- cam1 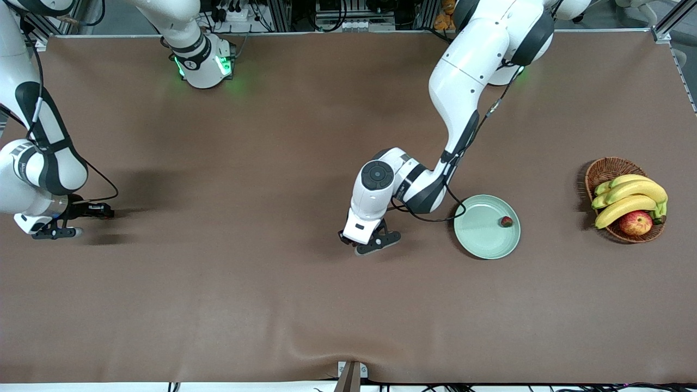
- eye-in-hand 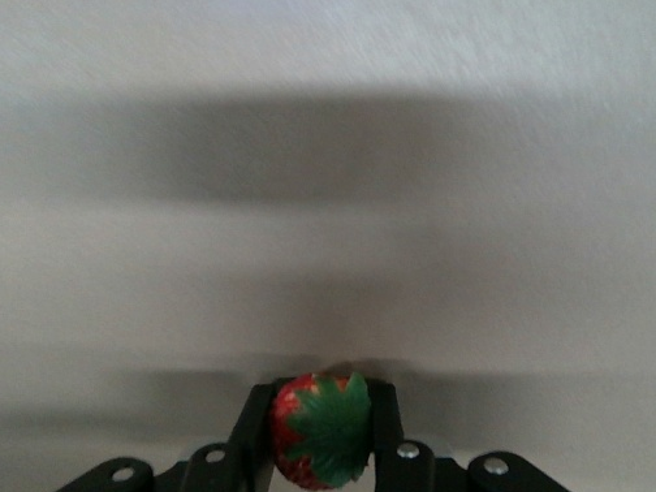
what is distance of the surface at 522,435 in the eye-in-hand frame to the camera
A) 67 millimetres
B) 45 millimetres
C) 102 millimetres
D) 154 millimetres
D)
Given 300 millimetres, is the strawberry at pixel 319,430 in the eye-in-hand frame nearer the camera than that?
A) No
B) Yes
B)
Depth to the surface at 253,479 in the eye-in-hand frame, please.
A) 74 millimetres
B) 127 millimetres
B)
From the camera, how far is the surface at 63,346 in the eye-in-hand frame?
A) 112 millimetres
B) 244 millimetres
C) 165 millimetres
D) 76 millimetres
C)
